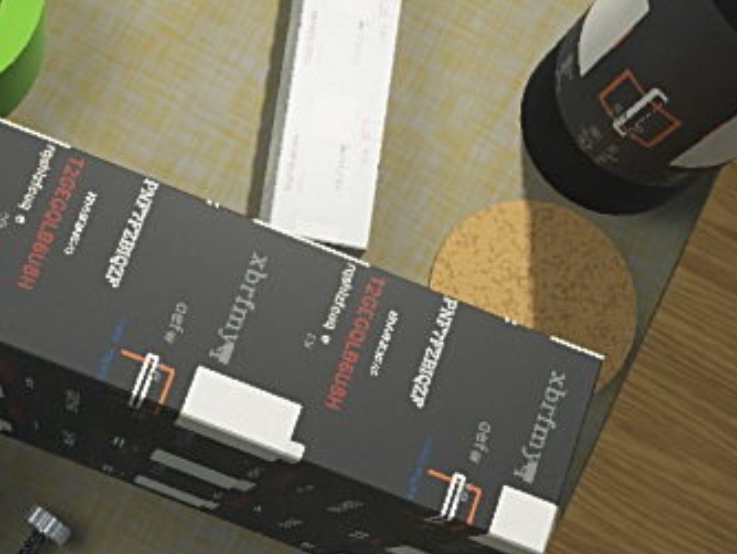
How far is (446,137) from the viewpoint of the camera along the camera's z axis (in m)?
0.576

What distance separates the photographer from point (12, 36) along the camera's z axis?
0.487m

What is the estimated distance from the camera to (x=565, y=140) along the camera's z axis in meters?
0.551

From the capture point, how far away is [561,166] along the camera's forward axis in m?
0.565

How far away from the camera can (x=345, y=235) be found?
0.508m

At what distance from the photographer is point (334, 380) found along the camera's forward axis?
32.2cm

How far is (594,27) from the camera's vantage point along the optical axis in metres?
0.515
